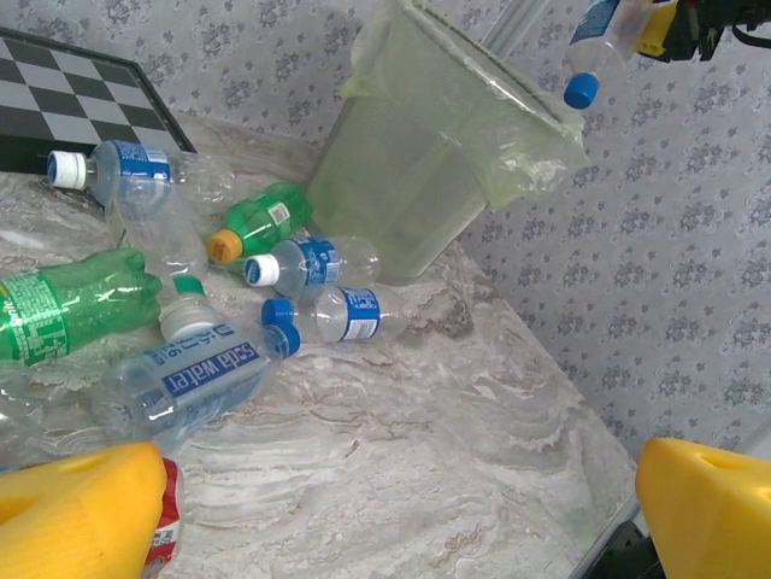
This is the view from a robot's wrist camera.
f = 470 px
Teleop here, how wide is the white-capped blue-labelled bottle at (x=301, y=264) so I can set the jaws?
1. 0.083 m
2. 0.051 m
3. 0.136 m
2
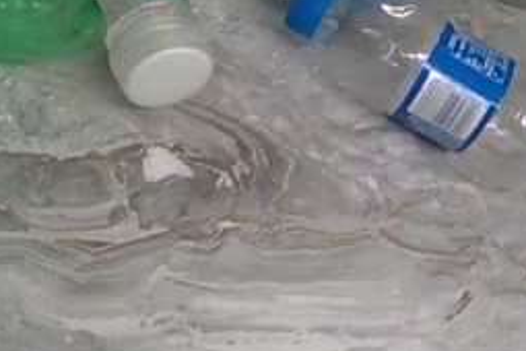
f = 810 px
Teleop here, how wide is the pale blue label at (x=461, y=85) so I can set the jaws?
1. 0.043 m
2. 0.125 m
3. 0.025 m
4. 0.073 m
1
